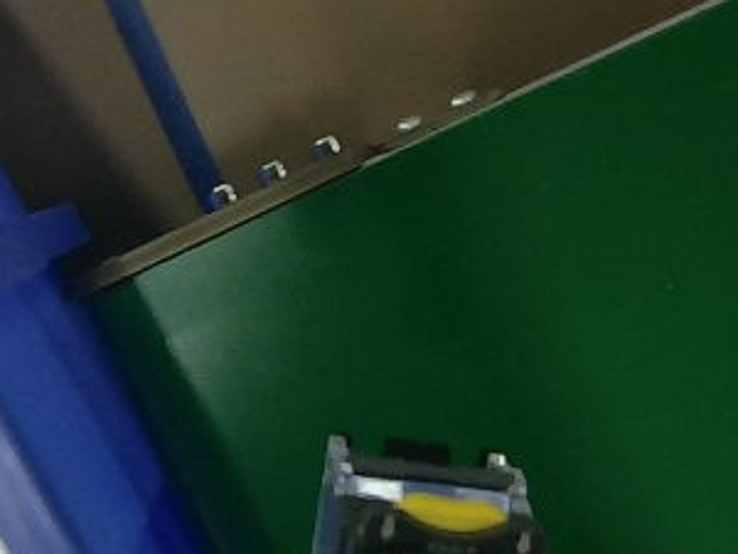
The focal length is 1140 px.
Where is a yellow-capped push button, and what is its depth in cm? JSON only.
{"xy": [444, 513], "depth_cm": 15.5}
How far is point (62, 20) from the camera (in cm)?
34.0
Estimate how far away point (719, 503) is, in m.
0.287
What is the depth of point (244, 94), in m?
0.343
